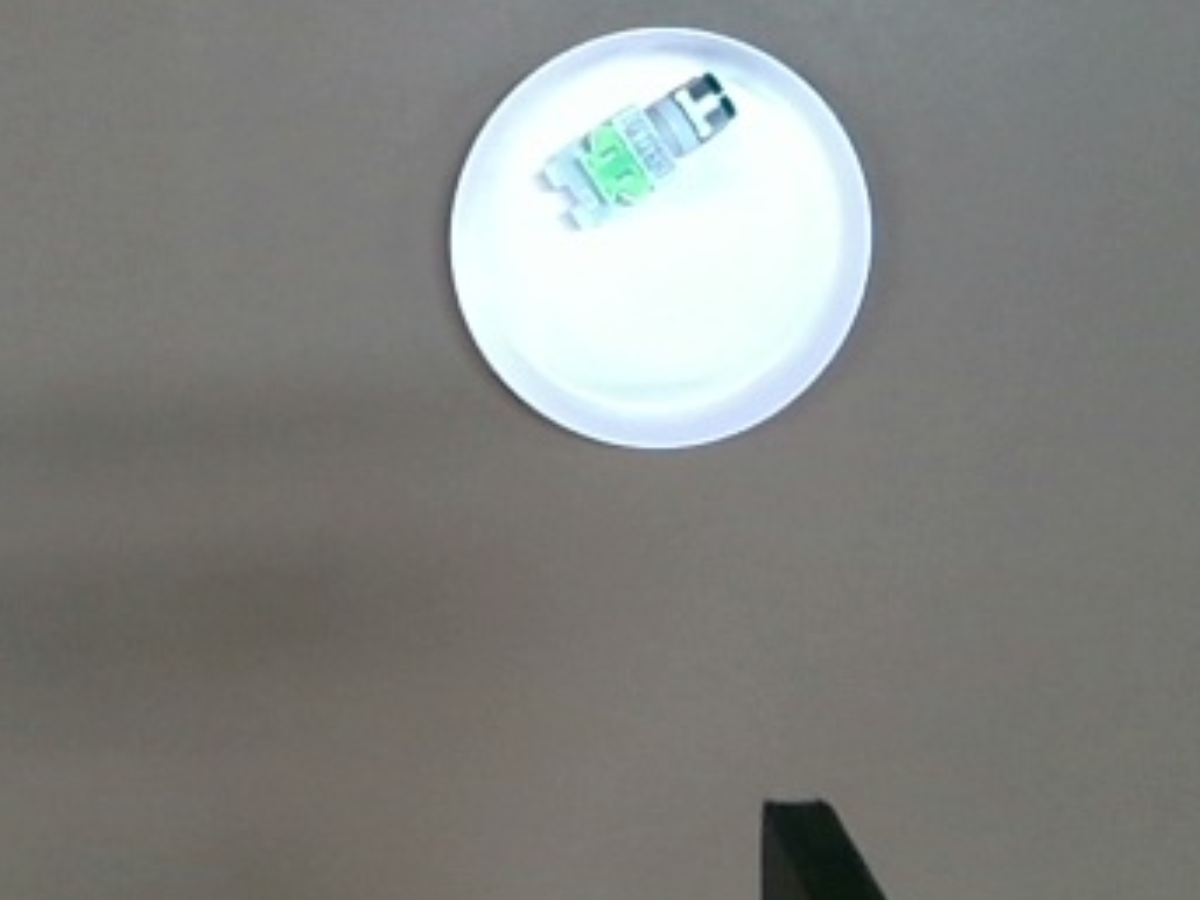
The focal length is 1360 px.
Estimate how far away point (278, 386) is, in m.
0.621
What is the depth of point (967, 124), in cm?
60.0
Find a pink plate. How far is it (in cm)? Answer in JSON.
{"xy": [725, 351], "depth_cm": 61.0}
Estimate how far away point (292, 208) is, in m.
0.612
